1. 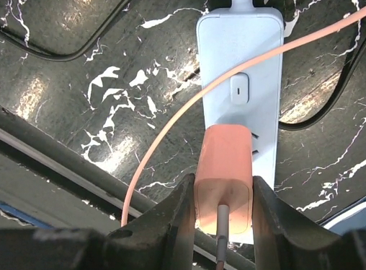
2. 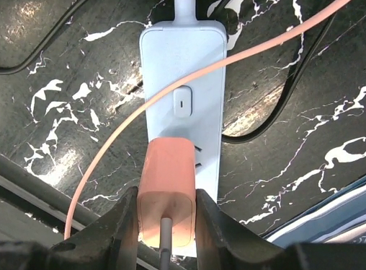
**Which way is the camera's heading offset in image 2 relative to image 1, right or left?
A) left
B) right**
B

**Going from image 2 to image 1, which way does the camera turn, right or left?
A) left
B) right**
A

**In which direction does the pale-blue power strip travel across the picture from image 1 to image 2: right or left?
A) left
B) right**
A

